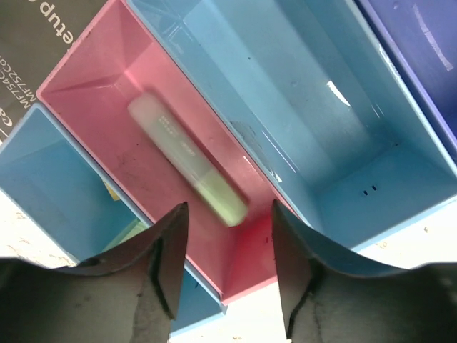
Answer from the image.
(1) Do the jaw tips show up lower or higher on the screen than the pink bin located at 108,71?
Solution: Lower.
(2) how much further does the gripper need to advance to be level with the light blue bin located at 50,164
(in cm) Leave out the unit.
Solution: 5.9
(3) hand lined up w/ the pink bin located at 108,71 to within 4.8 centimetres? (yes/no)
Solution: No.
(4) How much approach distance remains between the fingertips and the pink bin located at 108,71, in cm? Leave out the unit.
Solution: 9.0
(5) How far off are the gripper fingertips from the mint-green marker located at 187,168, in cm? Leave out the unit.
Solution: 7.1
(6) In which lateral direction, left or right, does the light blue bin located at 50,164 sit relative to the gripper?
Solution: left
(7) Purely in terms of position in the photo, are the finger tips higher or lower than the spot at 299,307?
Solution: Higher.
